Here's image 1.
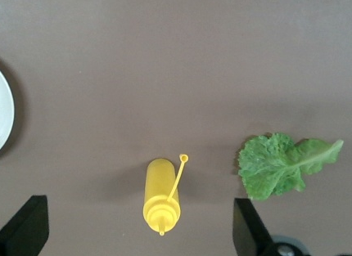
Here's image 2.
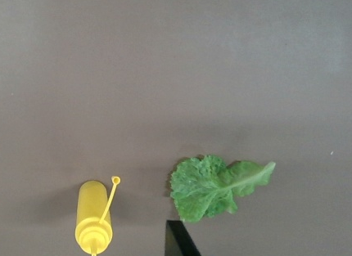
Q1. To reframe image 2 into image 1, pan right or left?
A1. left

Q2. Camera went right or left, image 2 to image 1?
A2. left

